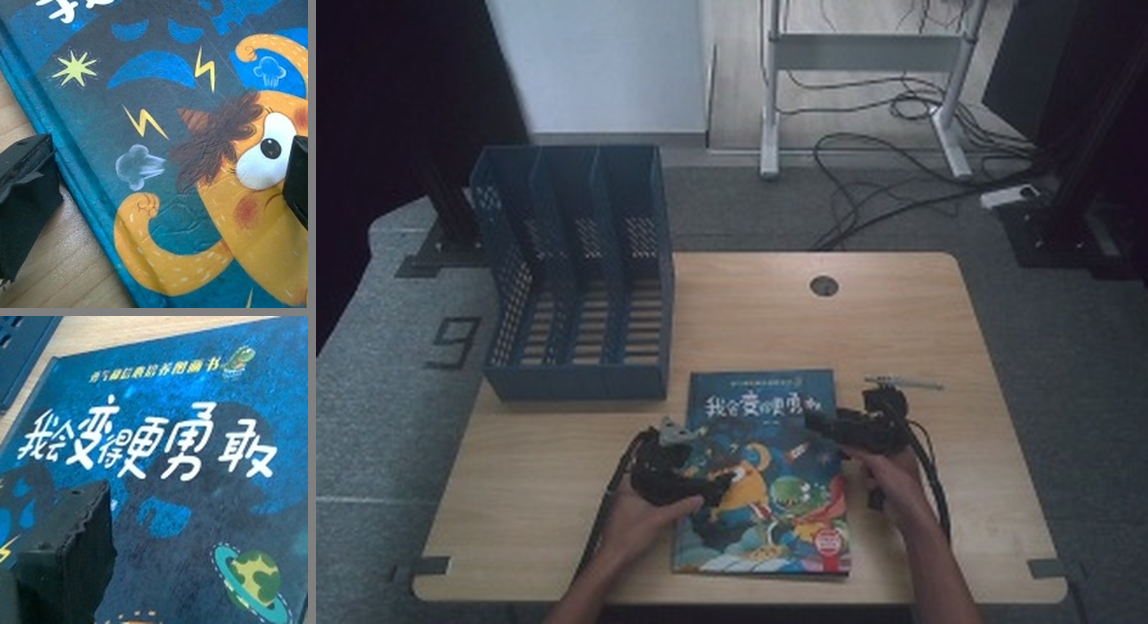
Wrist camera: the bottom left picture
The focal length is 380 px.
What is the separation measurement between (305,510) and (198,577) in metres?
0.033

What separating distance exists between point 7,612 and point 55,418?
0.177m

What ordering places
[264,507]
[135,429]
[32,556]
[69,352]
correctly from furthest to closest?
[69,352]
[135,429]
[264,507]
[32,556]

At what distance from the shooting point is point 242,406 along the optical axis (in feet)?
0.452

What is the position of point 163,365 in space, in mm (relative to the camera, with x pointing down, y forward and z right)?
(-51, 190, 5)

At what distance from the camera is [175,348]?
0.191m

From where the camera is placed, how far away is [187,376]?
0.174m

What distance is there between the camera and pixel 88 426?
0.201 m

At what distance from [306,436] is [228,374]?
0.204ft

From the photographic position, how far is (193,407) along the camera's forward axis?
0.528ft

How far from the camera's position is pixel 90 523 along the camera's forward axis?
8.1 cm

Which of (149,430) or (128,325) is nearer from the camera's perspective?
(149,430)

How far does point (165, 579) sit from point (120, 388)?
120mm

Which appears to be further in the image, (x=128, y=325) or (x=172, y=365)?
(x=128, y=325)

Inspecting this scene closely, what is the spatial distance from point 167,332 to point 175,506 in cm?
13.3

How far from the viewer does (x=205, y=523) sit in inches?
4.47

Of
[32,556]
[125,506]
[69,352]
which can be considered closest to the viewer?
[32,556]

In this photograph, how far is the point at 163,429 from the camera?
166mm

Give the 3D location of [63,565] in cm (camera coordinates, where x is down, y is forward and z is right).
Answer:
(1.7, 6.8, -1.6)

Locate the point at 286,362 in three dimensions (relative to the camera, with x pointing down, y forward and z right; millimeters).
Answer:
(-39, 135, 48)

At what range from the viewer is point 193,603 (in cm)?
9.8

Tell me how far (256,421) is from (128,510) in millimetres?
59

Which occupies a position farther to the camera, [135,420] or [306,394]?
[135,420]
